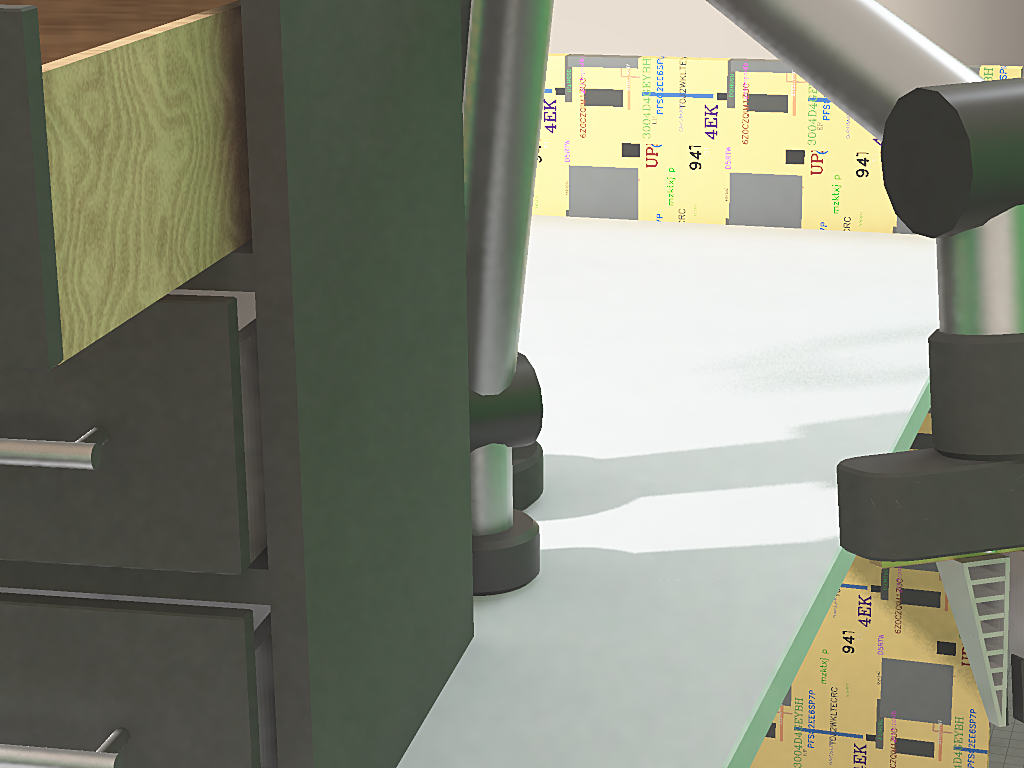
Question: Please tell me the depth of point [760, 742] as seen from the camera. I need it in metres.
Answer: 1.20 meters

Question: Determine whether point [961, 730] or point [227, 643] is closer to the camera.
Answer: point [227, 643]

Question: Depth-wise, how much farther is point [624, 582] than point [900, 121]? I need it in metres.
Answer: 0.49 meters

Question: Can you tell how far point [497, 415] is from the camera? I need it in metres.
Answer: 1.32 meters

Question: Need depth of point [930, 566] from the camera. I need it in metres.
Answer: 2.43 meters

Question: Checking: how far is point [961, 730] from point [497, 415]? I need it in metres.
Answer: 1.31 meters

